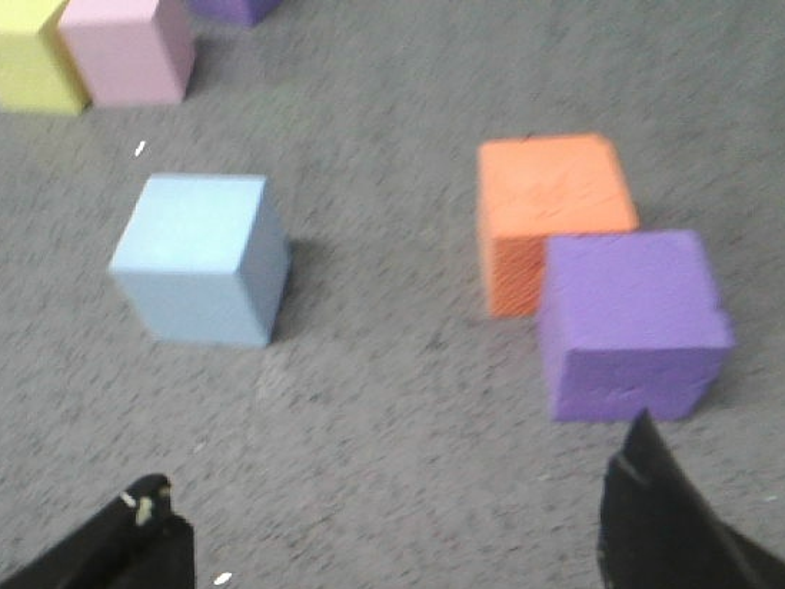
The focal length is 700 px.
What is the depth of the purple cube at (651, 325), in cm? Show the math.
Physical size ≈ 7.7 cm
Opposite edges: (539, 332), (727, 321)
Size in pixels = √((727 − 539)² + (332 − 321)²) = 188 px
Distance = focal length × physical size ÷ size in pixels = 700 × 7.7 ÷ 188 = 28.7 cm
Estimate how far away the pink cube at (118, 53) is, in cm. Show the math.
Physical size ≈ 8.2 cm
Opposite edges: (72, 53), (195, 53)
Size in pixels = 195 − 72 = 123 px
Distance = focal length × physical size ÷ size in pixels = 700 × 8.2 ÷ 123 = 46.7 cm
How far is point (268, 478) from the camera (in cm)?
30.8
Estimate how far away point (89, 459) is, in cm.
32.0
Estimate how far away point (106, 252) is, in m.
0.397
